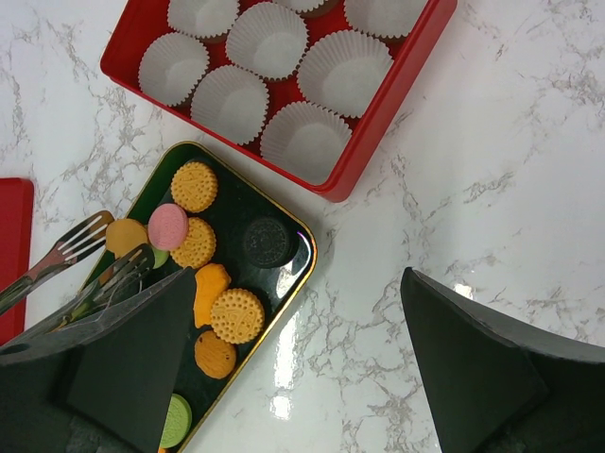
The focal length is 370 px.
> gripper too close to the red box at column 397, row 94. which way should it move sideways, left or right?
left
> To get to the red box at column 397, row 94 in this view, which way must the dark tray at column 302, row 274 slide, left or right?
right
> which way does the pink cookie need to move to get to the red box at column 397, row 94? left or right?
right
